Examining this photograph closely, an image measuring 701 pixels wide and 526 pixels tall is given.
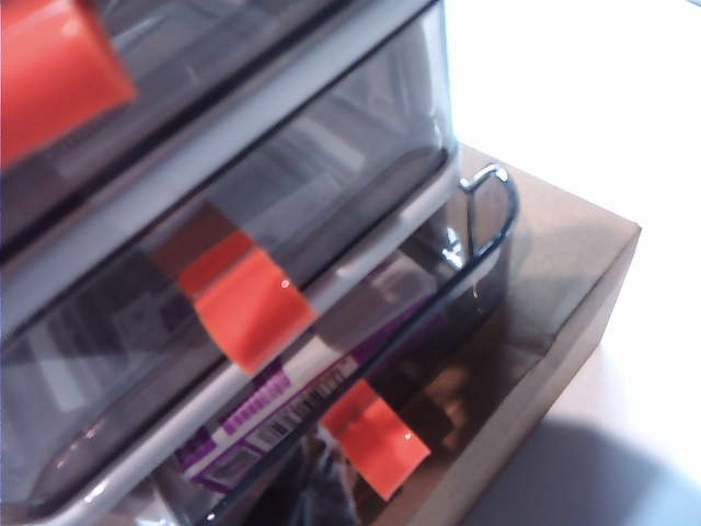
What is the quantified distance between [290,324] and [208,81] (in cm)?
3.9

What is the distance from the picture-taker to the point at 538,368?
151mm

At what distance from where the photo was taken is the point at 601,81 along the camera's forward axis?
31.5 cm

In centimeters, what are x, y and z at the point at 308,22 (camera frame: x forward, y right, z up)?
(7.1, -0.7, 3.5)

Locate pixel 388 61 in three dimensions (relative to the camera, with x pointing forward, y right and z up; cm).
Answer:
(9.1, 0.5, 3.7)

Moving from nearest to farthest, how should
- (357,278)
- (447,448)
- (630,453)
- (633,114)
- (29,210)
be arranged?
(29,210) < (357,278) < (447,448) < (630,453) < (633,114)

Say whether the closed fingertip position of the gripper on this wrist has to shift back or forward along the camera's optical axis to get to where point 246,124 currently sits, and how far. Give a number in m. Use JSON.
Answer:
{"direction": "back", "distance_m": 0.025}

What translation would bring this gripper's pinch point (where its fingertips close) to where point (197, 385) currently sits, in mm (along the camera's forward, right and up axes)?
(6, -24, 13)

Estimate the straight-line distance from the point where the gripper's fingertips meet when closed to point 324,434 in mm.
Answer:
24

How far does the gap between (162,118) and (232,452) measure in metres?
0.083

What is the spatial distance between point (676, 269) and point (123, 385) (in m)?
0.247

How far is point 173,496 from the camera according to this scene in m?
0.118

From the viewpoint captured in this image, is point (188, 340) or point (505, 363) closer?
point (188, 340)

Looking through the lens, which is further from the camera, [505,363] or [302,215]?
[505,363]

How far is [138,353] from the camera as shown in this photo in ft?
0.299

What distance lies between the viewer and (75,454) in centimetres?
9.3

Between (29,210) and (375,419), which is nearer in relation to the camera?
(29,210)

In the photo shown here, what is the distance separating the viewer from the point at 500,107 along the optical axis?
12.75 inches

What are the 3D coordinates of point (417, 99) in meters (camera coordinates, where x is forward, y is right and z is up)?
(0.102, 0.012, 0.034)

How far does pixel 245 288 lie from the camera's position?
83mm

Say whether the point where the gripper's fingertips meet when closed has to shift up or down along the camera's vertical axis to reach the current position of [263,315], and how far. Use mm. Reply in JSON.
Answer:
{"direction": "up", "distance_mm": 30}

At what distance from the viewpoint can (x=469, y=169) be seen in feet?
0.613

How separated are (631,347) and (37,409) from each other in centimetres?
22.8

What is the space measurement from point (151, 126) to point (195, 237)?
0.025 m

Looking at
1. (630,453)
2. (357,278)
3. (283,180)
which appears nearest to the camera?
(283,180)

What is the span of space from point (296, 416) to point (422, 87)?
0.082 meters

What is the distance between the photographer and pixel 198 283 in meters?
0.085
